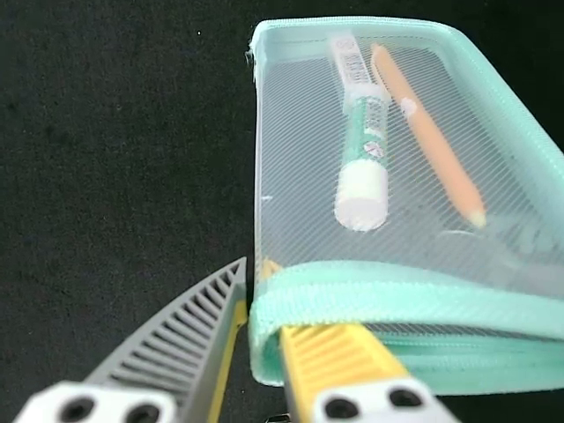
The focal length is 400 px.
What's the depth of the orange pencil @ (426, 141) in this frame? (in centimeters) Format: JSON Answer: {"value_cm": 18.2}
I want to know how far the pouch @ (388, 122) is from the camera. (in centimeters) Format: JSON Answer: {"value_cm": 18.7}
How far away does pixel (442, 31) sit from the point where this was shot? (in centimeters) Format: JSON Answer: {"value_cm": 23.4}
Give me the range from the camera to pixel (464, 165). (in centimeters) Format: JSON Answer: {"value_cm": 17.4}
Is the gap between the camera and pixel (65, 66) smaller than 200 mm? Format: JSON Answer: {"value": false}
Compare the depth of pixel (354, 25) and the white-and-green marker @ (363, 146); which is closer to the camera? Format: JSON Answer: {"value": "white-and-green marker @ (363, 146)"}
